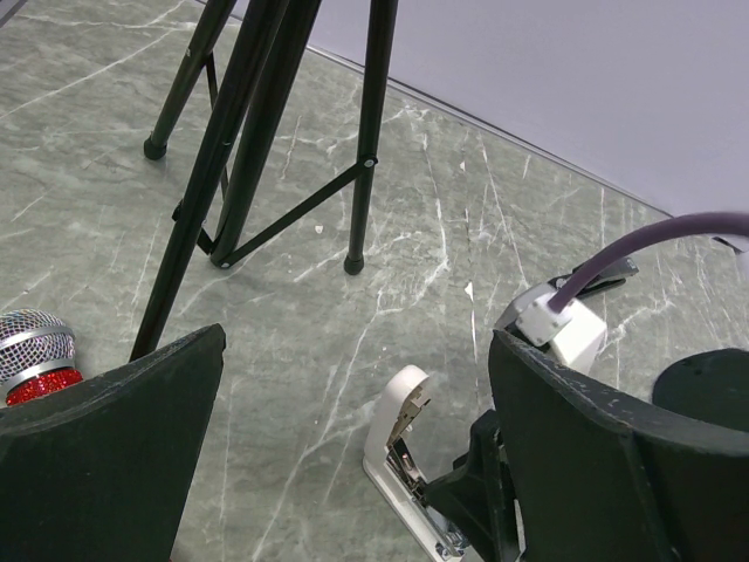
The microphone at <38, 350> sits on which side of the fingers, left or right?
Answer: left
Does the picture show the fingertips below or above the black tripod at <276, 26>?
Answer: Below
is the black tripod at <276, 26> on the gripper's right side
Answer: No
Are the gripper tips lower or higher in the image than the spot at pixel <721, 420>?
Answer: Higher
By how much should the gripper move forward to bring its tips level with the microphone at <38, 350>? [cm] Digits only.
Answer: 5.5
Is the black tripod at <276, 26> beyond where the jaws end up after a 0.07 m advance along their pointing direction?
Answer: Yes
